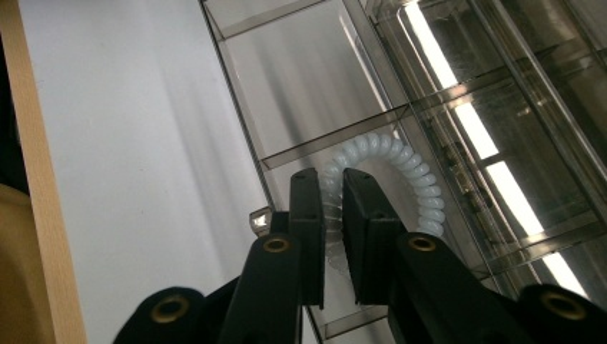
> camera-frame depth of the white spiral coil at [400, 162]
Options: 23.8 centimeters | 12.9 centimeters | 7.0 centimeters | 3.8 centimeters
12.9 centimeters
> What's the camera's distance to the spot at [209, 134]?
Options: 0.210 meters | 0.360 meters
0.210 meters
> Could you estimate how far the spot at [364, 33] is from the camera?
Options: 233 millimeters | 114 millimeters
233 millimeters
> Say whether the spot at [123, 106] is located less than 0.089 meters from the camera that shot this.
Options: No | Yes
No
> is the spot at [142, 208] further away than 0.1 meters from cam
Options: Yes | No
Yes
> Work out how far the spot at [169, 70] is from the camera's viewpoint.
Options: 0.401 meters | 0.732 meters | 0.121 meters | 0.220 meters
0.220 meters
